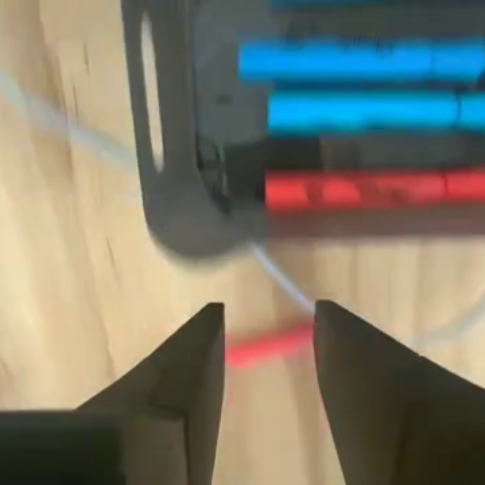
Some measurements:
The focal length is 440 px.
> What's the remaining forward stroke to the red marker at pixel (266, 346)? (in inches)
5.4 in
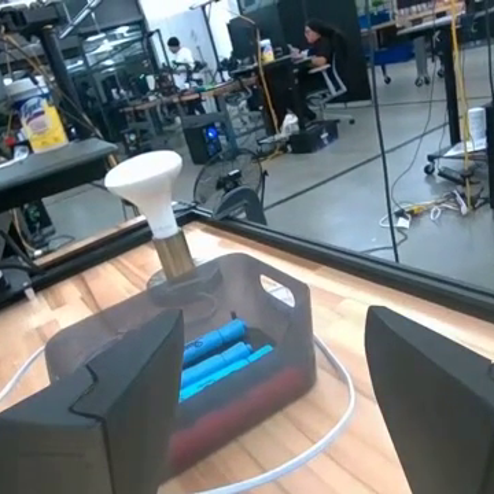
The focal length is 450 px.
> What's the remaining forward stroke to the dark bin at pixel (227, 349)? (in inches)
10.3 in
